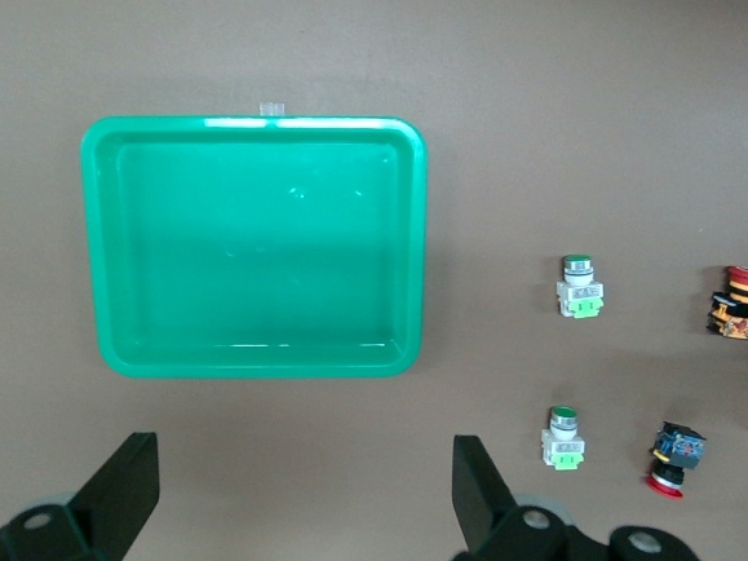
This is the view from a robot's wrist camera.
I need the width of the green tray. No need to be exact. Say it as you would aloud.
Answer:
thirty-three centimetres
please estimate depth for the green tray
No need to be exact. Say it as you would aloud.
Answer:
fifty-three centimetres
